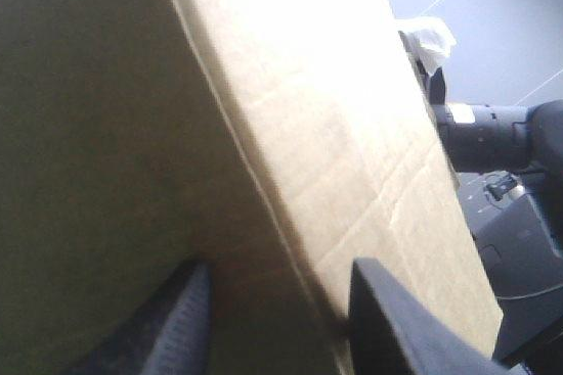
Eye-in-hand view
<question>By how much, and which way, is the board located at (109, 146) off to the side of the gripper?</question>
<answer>left 3.9 centimeters</answer>
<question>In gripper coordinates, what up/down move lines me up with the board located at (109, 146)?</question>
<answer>up 3.5 centimeters</answer>
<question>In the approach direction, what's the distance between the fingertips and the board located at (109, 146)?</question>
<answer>0.7 centimeters</answer>
